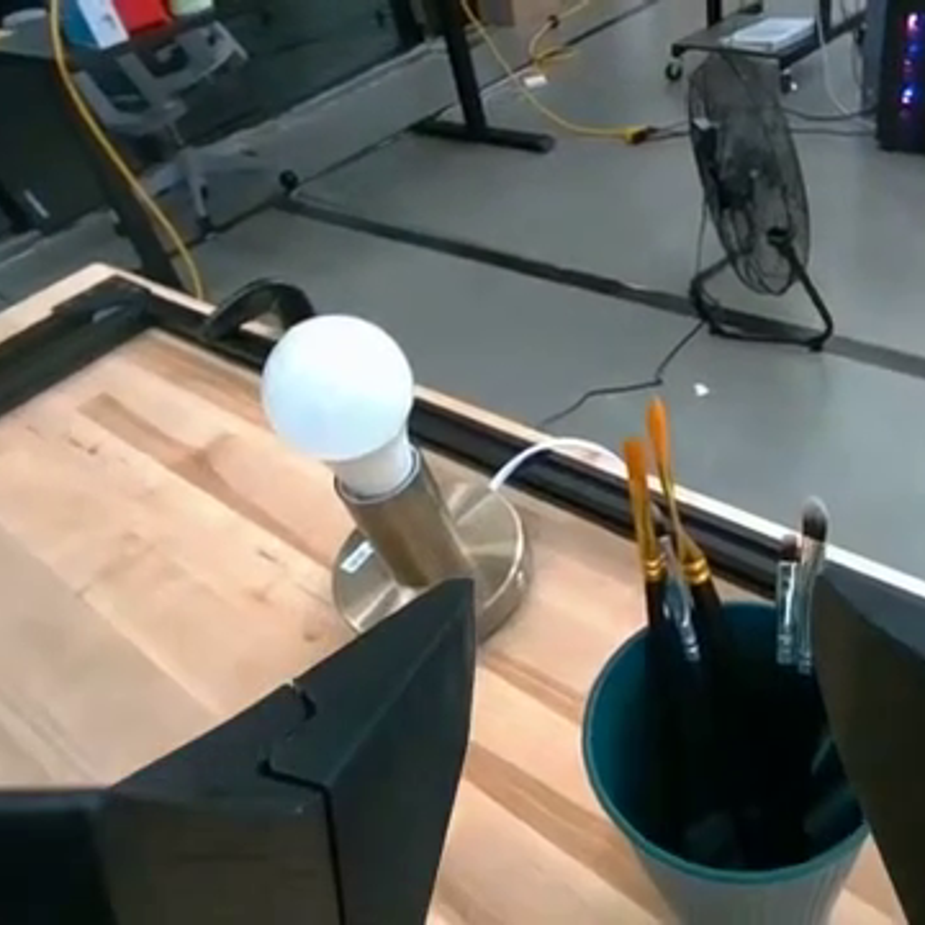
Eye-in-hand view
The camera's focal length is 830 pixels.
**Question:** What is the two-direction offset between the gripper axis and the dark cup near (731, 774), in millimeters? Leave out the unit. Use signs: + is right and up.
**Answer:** (+34, -118)

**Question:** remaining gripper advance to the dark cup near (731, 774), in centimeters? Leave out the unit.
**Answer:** 10.2

